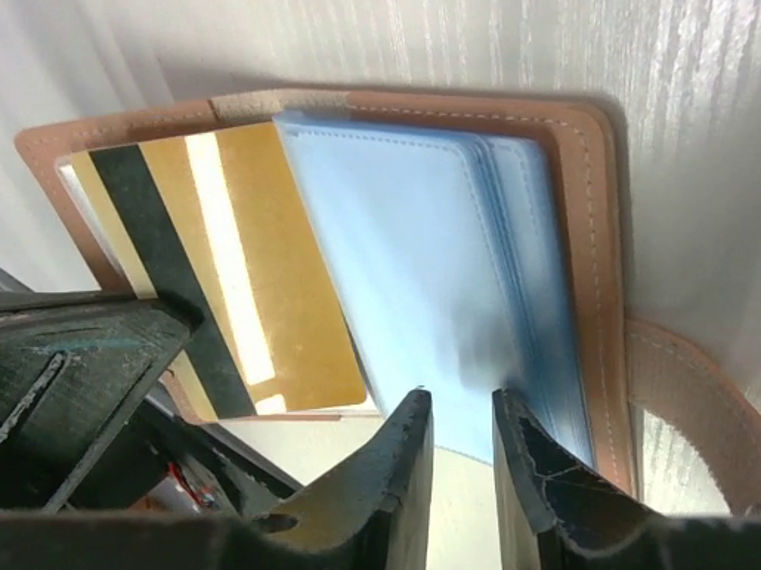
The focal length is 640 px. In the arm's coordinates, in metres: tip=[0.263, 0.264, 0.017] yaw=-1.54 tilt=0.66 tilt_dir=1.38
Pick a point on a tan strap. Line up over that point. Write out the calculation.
Tan strap: at (681, 387)
Going straight down, the gripper lands at: (472, 391)
Error right in the picture ≈ 0.045 m
Error up in the picture ≈ 0.027 m
Picture right, in the arm's axes = (cos(yaw), sin(yaw)) = (cos(-1.54), sin(-1.54)) = (0.031, -1.000)
Picture up, in the arm's axes = (-sin(yaw), cos(yaw)) = (1.000, 0.031)
Move = error right × picture right + error up × picture up = 0.045 × (0.031, -1.000) + 0.027 × (1.000, 0.031) = (0.028, -0.044) m
New position = tip + move = (0.263, 0.264) + (0.028, -0.044) = (0.291, 0.220) m
Length of the move = √(0.028² + (-0.044)²) = 0.052 m
Lined up already (within 0.02 m)? 0.052 ≥ 0.02, so no
